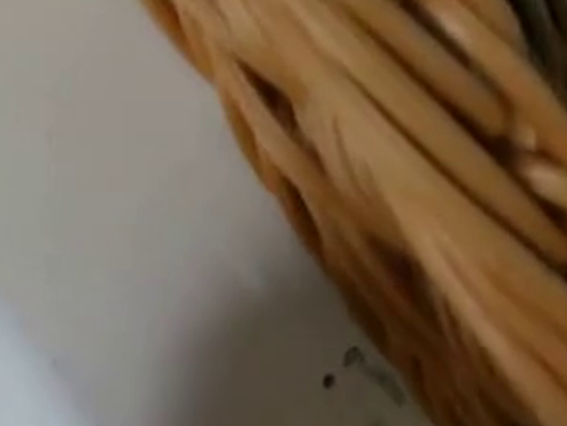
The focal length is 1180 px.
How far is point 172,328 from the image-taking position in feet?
0.512

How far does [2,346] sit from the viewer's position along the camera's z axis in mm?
146

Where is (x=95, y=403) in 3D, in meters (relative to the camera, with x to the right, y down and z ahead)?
(-0.024, 0.024, 0.150)

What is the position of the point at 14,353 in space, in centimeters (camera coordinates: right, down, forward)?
(-3.4, 1.8, 14.6)

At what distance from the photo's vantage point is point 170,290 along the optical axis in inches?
6.18

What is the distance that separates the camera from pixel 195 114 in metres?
0.162

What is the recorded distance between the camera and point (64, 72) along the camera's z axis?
155 mm

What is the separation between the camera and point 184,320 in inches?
6.19

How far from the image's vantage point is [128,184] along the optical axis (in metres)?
0.157

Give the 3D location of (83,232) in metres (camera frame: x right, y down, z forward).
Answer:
(-0.026, 0.003, 0.153)

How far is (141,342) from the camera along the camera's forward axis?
0.154 m

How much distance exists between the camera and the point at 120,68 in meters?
0.158
